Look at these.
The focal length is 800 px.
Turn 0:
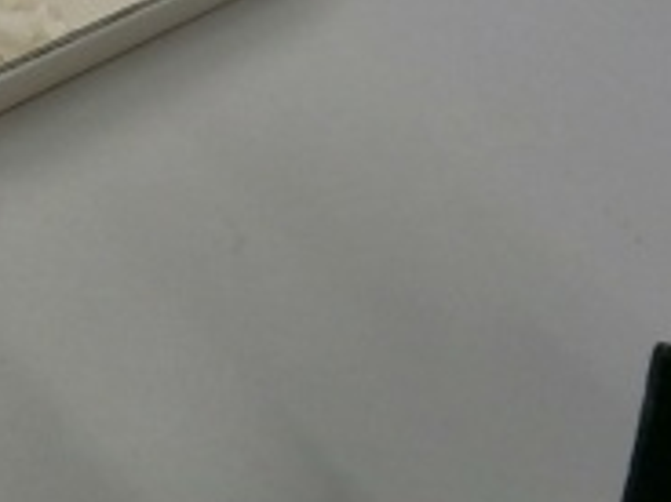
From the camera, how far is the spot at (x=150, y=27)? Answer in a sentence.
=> The distance from the camera to the spot at (x=150, y=27) is 171 millimetres.
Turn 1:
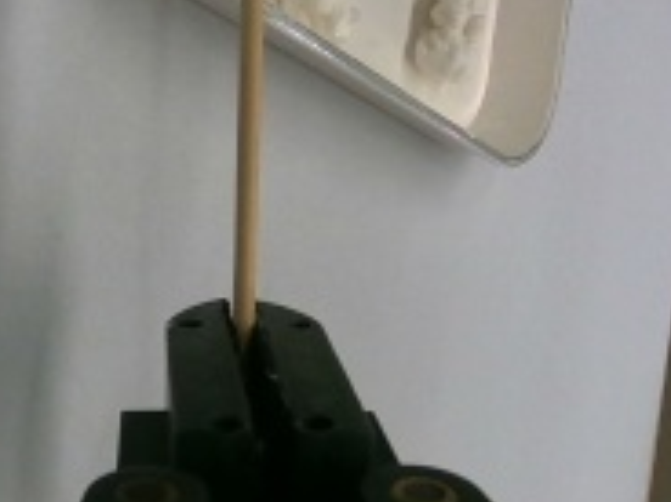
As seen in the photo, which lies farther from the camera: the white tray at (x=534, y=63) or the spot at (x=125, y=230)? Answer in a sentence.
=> Between the white tray at (x=534, y=63) and the spot at (x=125, y=230), the more distant from the lens is the white tray at (x=534, y=63).
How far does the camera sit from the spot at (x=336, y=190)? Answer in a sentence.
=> The spot at (x=336, y=190) appears at a camera distance of 183 millimetres.
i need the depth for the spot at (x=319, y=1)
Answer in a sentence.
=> The distance between the lens and the spot at (x=319, y=1) is 152 millimetres.
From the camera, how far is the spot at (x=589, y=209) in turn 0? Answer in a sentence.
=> From the look of it, the spot at (x=589, y=209) in turn 0 is 193 millimetres from the camera.
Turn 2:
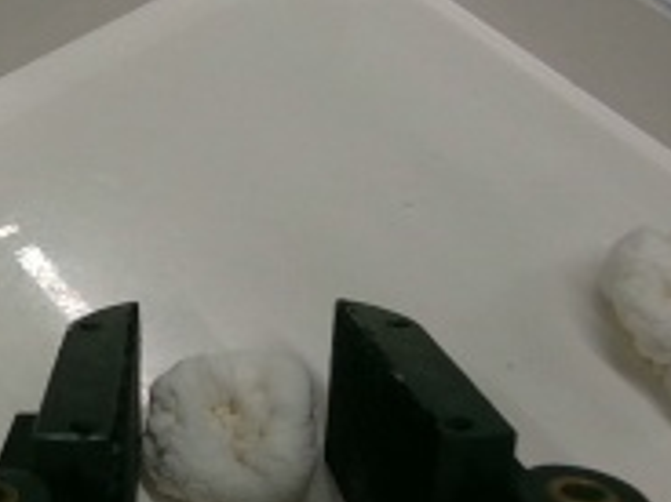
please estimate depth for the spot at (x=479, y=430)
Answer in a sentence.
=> The spot at (x=479, y=430) appears at a camera distance of 71 millimetres.
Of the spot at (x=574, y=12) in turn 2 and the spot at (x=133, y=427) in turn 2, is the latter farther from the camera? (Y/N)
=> N
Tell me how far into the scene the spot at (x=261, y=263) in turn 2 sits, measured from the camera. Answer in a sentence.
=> From where the picture was taken, the spot at (x=261, y=263) in turn 2 is about 129 millimetres away.
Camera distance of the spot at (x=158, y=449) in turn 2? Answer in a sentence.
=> The spot at (x=158, y=449) in turn 2 appears at a camera distance of 90 millimetres.
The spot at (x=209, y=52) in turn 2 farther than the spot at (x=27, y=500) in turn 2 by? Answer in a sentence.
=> The depth of the spot at (x=209, y=52) in turn 2 exceeds that of the spot at (x=27, y=500) in turn 2 by 99 millimetres.
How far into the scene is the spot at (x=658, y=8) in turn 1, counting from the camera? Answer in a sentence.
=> Relative to the camera, the spot at (x=658, y=8) in turn 1 sits at a depth of 372 millimetres.
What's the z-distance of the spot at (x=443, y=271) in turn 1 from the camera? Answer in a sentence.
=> The distance from the camera to the spot at (x=443, y=271) in turn 1 is 226 millimetres.
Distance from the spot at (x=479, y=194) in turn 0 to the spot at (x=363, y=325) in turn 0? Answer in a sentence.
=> Going straight from the spot at (x=363, y=325) in turn 0 to the spot at (x=479, y=194) in turn 0 covers 47 millimetres.
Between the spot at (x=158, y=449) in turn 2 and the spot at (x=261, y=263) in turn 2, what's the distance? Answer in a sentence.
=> Between the spot at (x=158, y=449) in turn 2 and the spot at (x=261, y=263) in turn 2, the distance is 46 millimetres.
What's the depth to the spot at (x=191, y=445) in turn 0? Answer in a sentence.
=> The estimated depth of the spot at (x=191, y=445) in turn 0 from the camera is 130 millimetres.
